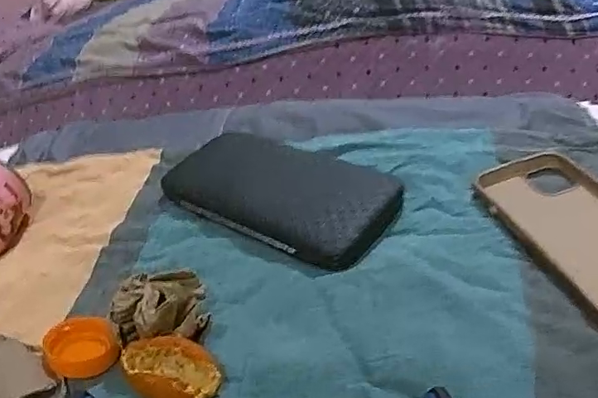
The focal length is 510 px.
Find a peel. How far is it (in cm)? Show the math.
Position in the image: (172, 369)
Endpoints: (122, 371), (222, 371)
Apparent size = 222 - 122 = 100 px
Real size ≈ 4.3 cm
Depth = focal length * real size / apparent size = 510 * 4.3 / 100 = 21.9 cm
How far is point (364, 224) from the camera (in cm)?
27.8
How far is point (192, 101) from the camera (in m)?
0.897
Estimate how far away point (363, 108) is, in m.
0.387
